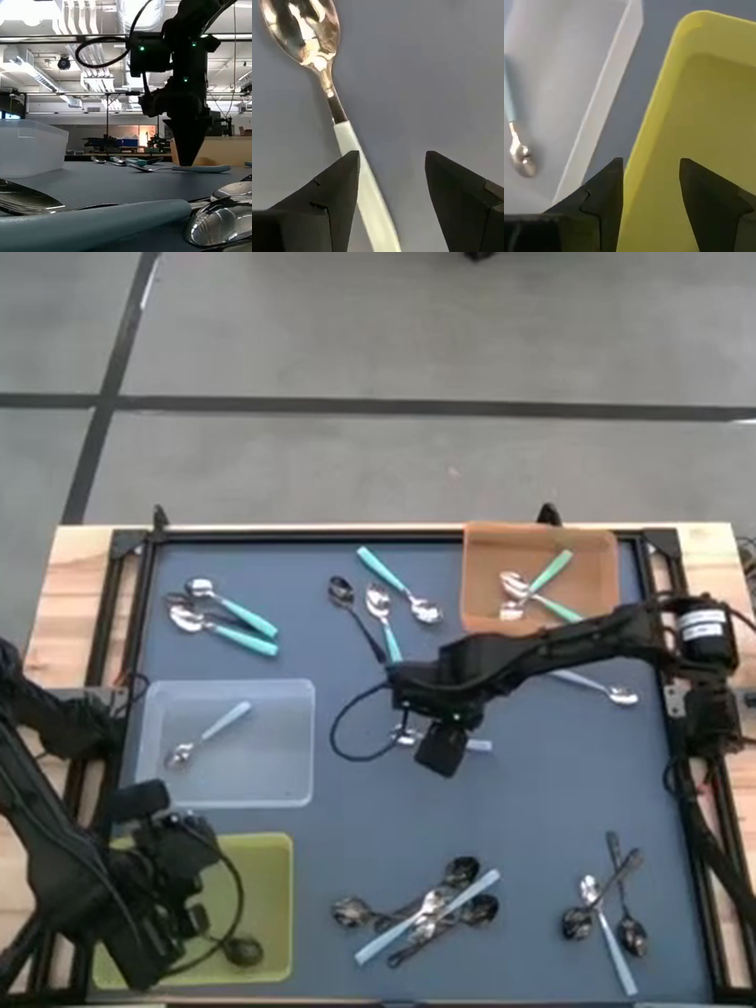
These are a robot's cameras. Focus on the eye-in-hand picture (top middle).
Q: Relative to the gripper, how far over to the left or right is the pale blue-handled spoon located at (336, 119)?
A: Left 2.8 cm
